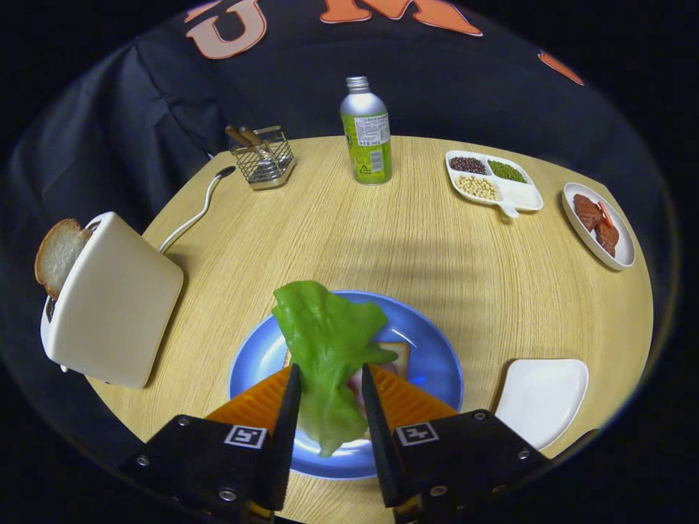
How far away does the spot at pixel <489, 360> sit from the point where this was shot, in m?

~0.190 m

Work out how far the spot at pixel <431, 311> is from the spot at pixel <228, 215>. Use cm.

~37.0 cm

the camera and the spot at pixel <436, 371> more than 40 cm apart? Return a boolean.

false

